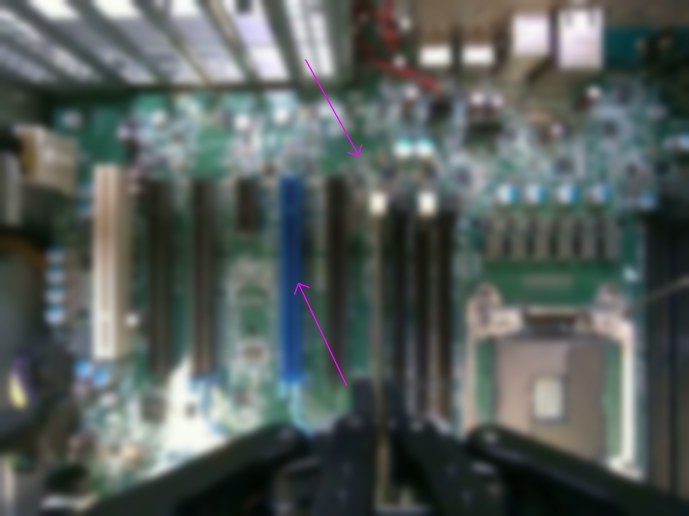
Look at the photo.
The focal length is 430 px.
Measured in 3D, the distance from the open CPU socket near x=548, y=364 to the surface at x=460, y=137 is 0.111 metres.
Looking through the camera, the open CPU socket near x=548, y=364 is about 0.190 metres away.
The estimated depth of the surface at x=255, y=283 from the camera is 0.198 metres.
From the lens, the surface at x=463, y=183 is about 0.194 metres away.
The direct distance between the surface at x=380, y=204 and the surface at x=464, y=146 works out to 0.052 metres.
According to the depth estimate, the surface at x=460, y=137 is 0.194 metres from the camera.
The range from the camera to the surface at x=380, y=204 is 0.177 metres.
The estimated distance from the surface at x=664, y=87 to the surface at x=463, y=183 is 0.102 metres.
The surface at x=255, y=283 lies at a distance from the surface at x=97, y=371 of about 0.082 metres.
